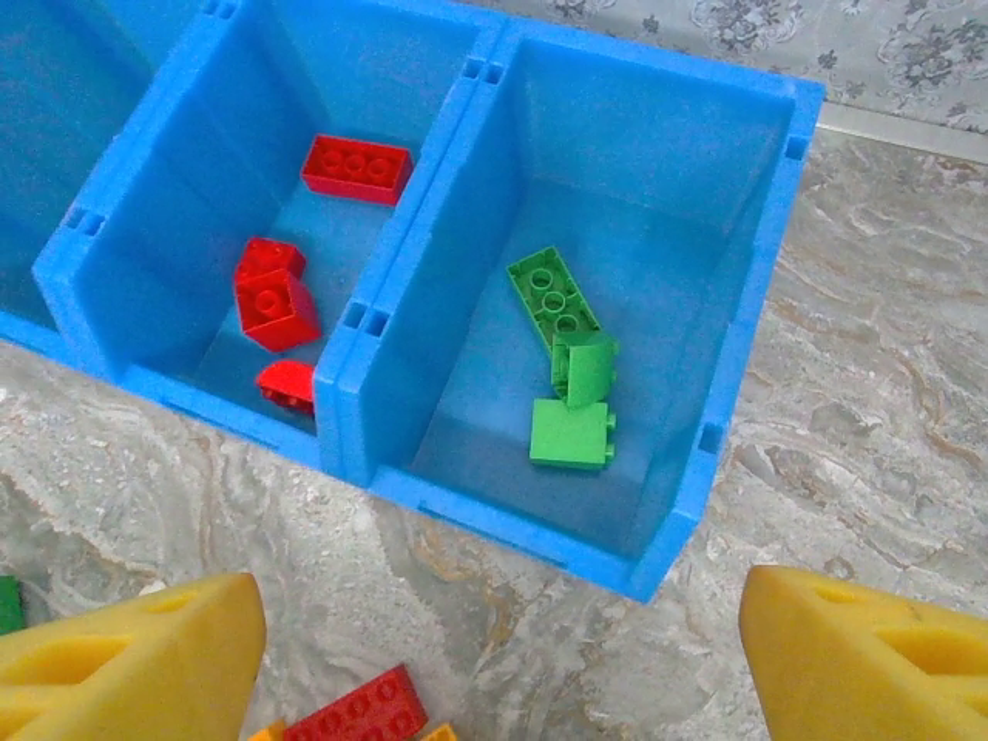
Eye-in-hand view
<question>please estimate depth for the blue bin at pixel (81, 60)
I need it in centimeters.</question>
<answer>39.5</answer>
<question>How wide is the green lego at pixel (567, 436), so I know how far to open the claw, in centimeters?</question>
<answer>3.9</answer>
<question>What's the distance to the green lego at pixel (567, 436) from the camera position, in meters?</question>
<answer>0.309</answer>
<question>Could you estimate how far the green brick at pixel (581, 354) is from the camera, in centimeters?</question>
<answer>29.9</answer>
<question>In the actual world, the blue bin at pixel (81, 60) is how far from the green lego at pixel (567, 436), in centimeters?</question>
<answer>40.2</answer>
